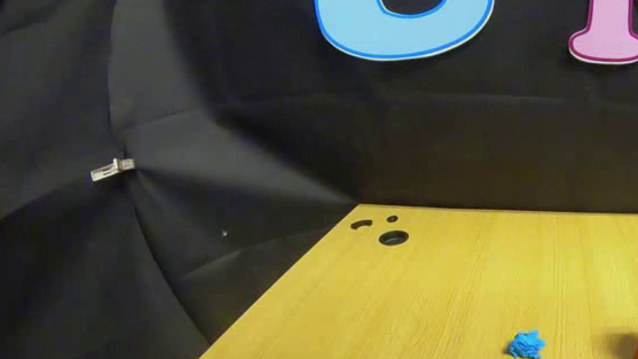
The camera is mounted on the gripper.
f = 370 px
farther from lens, the surface at [363, 233] or the wooden table at [461, 278] = surface at [363, 233]
est. distance the small blue crumpled paper at [526, 345] to the surface at [198, 296] (metres) = 0.681
deeper of the small blue crumpled paper at [526, 345] and the surface at [456, 226] = surface at [456, 226]
more distant of the surface at [198, 296] / the surface at [407, 156] = surface at [198, 296]
camera-to-surface at [409, 23] distance (metres) = 0.514
front-most of the surface at [236, 179], the surface at [404, 57] = surface at [404, 57]
